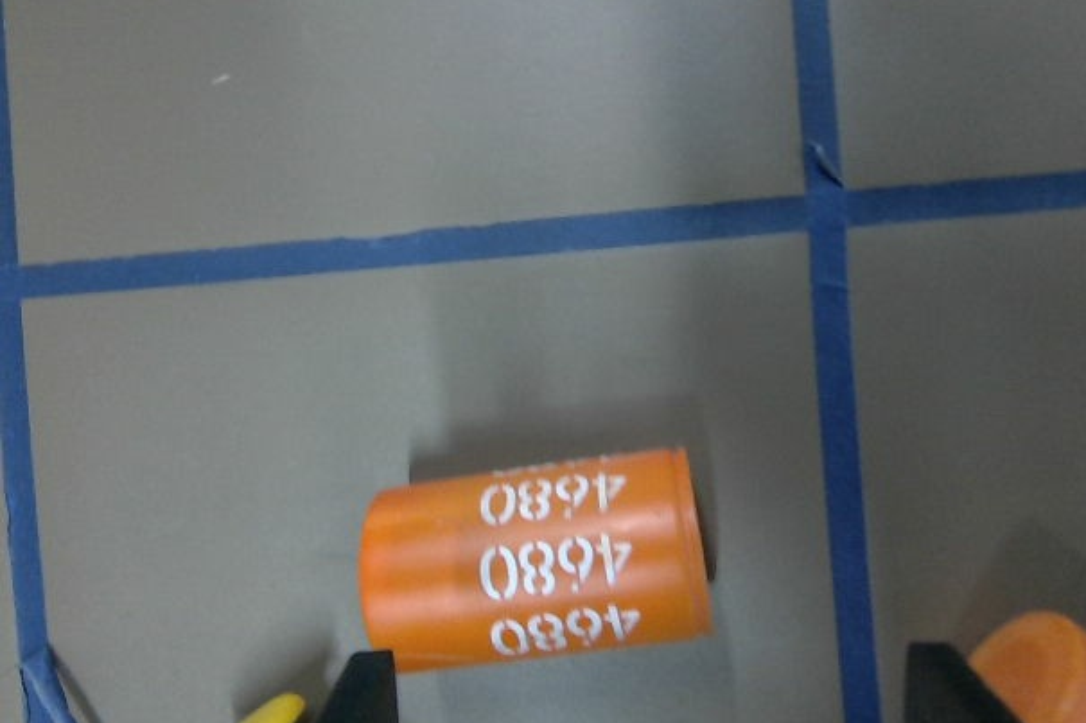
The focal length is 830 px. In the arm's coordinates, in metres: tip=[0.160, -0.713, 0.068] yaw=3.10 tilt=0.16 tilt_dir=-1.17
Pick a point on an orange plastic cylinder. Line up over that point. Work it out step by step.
Orange plastic cylinder: pixel (571, 557)
Where the gripper would land: (644, 626)
Error right in the picture ~ -0.016 m
Error up in the picture ~ 0.015 m
Picture right, in the arm's axes = (cos(yaw), sin(yaw)) = (cos(3.10), sin(3.10)) = (-0.999, 0.042)
Picture up, in the arm's axes = (-sin(yaw), cos(yaw)) = (-0.042, -0.999)
Move = error right * picture right + error up * picture up = -0.016 * (-0.999, 0.042) + 0.015 * (-0.042, -0.999) = (0.015, -0.016) m
New position = tip + move = (0.160, -0.713) + (0.015, -0.016) = (0.175, -0.729) m
Length of the move = sqrt(0.015**2 + (-0.016)**2) = 0.022 m
Already lined up (within 0.02 m)? 0.022 >= 0.02, so no
